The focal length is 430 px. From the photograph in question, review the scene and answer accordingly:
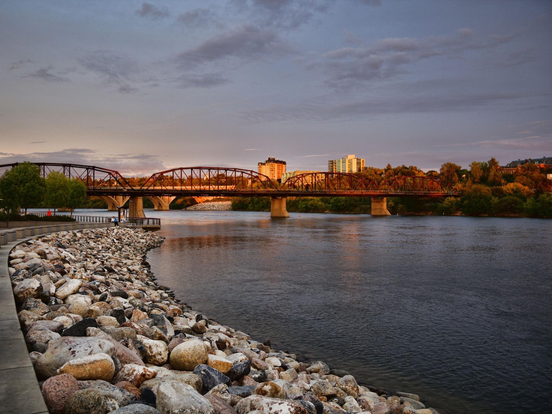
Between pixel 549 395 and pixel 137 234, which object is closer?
pixel 549 395

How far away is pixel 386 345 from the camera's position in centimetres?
1451

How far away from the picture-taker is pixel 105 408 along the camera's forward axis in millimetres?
5167

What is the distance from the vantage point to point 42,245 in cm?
2242

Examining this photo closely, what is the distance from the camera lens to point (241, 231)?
74.9 metres

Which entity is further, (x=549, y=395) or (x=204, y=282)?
(x=204, y=282)

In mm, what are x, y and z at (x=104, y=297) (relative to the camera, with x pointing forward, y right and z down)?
(12986, -5212, 2755)

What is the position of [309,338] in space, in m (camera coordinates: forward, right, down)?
(15.03, 1.15, 4.55)

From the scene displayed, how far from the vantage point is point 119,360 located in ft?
22.4

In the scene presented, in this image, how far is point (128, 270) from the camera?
2685 centimetres

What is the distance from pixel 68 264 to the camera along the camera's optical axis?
19.6 metres

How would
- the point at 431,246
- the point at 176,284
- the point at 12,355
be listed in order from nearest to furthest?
the point at 12,355
the point at 176,284
the point at 431,246

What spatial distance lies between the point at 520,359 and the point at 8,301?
46.3 feet

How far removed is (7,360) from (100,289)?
866cm

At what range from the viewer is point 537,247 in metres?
45.6

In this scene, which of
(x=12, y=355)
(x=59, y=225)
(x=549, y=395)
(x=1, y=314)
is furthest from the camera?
(x=59, y=225)

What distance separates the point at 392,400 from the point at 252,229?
227 ft

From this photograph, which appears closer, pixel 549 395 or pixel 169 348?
pixel 169 348

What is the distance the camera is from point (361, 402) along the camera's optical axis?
8985mm

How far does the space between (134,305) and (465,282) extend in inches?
798

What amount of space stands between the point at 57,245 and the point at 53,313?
19.7m

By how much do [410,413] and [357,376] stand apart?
311 centimetres

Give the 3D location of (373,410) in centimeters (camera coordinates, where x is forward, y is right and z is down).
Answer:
(871, 195, 407)
